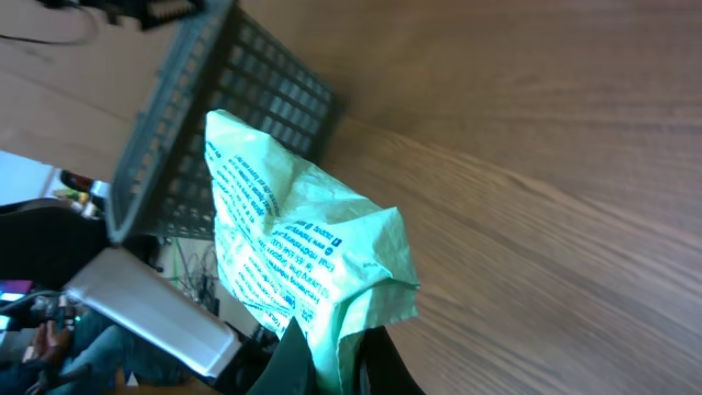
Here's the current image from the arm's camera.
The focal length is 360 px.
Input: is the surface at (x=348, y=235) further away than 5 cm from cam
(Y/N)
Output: Y
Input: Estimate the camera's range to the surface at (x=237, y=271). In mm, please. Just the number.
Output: 105
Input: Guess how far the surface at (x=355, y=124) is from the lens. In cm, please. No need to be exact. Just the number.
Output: 65
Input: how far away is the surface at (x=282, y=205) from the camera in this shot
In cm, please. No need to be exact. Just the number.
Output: 10
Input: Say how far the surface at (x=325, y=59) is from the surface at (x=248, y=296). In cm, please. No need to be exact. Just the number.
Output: 78
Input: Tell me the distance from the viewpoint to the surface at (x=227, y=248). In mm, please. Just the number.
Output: 108
